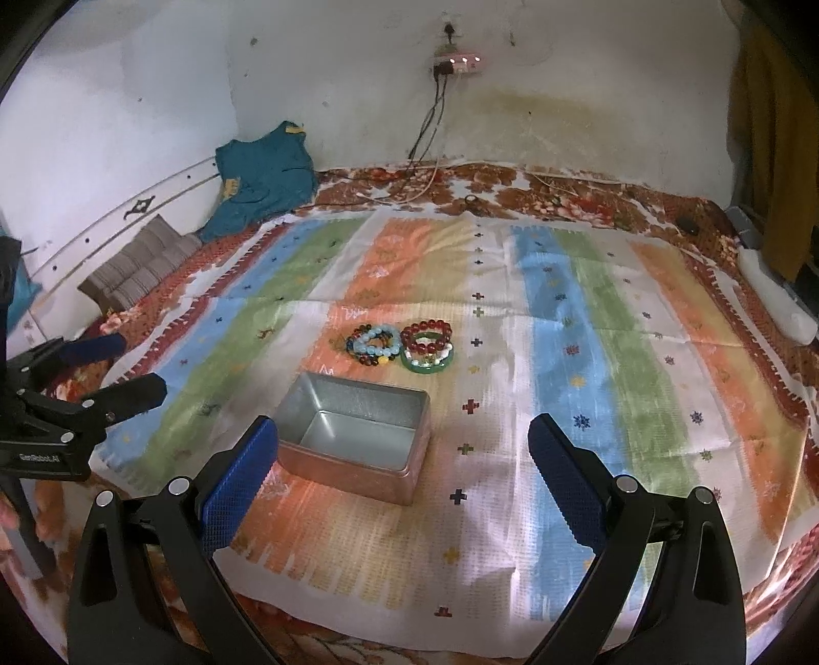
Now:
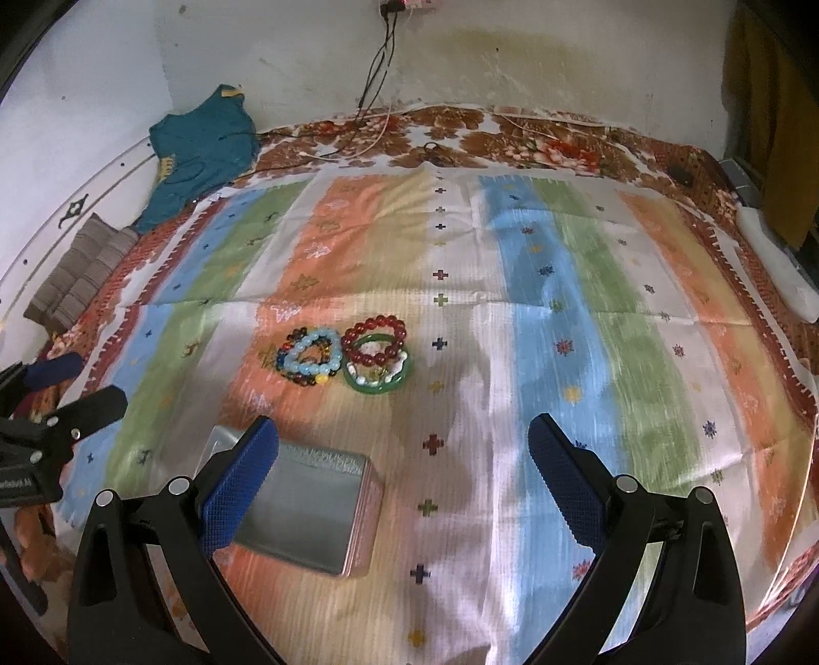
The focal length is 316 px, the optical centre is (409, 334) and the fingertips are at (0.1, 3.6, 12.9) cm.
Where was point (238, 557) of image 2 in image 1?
[294, 489]
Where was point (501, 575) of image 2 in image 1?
[523, 506]
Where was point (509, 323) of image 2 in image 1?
[529, 330]
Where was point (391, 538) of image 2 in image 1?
[435, 472]
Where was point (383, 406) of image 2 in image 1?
[431, 381]
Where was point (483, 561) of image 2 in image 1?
[508, 491]
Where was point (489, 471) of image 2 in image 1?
[513, 427]
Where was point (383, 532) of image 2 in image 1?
[428, 468]
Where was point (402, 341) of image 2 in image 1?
[448, 337]
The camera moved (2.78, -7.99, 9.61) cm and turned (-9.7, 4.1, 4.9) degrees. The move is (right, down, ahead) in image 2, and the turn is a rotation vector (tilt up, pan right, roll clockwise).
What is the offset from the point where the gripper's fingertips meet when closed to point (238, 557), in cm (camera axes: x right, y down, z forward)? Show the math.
Match in image 1: (294, 489)
Lens distortion: too large to triangulate
Depth by eye ≈ 19.8 cm
Right of the camera ≈ -15.3 cm
Down from the camera ≈ 20.0 cm
Offset = (right, down, depth) − fingertips = (-15.3, 20.0, 19.8) − (0.1, 3.6, 12.9) = (-15.4, 16.4, 6.9) cm
Between the fingers? no
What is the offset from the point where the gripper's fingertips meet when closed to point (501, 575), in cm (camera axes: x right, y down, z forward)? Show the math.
Match in image 1: (523, 506)
Lens distortion: too large to triangulate
Depth by eye ≈ 18.4 cm
Right of the camera ≈ 7.2 cm
Down from the camera ≈ 18.7 cm
Offset = (right, down, depth) − fingertips = (7.2, 18.7, 18.4) − (0.1, 3.6, 12.9) = (7.1, 15.1, 5.5) cm
Between the fingers? no
